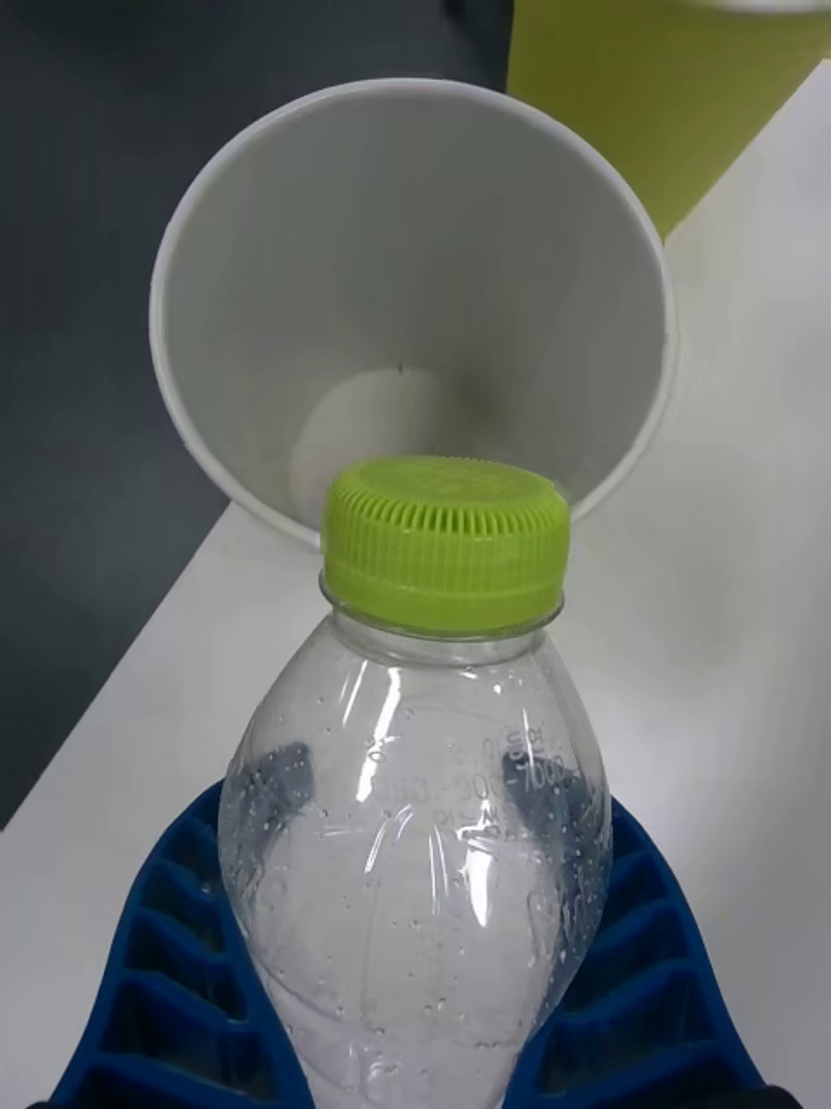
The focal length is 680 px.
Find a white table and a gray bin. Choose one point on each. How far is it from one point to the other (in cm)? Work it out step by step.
White table: at (764, 570), depth ~ 49.5 cm
Gray bin: at (418, 293), depth ~ 41.9 cm
Difference in the image plane ~ 30.7 cm
Depth difference = 49.5 - 41.9 = 7.6 cm
Total distance = sqrt(difference in the image plane**2 + depth difference**2) = sqrt(30.7**2 + 7.6**2) = 31.6 cm
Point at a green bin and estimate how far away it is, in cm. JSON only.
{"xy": [658, 85], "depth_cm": 34.8}
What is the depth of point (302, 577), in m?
0.48
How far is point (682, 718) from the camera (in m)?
0.47
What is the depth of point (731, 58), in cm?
32.6
